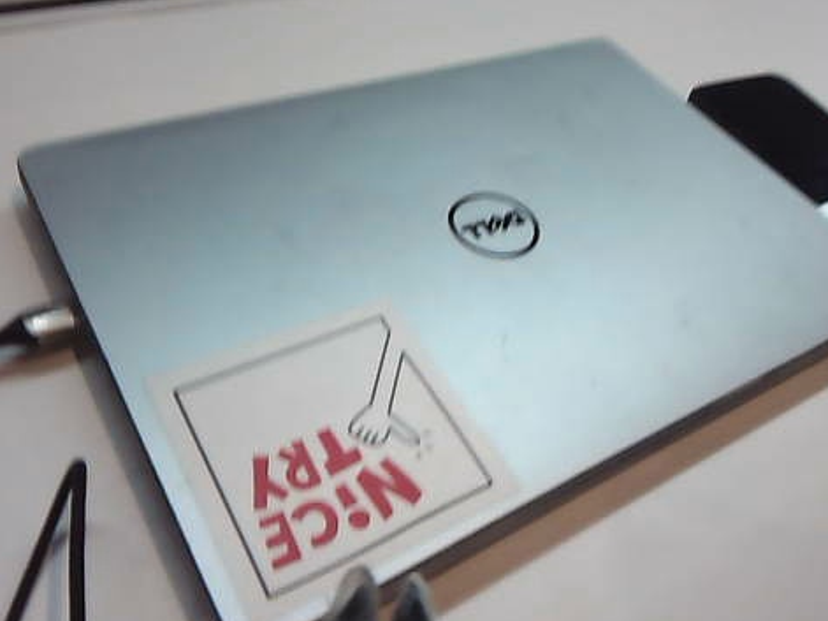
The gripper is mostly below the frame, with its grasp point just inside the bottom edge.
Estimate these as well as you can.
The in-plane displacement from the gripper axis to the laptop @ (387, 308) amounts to 2.1 cm left and 7.0 cm down.
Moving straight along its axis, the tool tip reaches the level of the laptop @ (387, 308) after 19.4 cm.
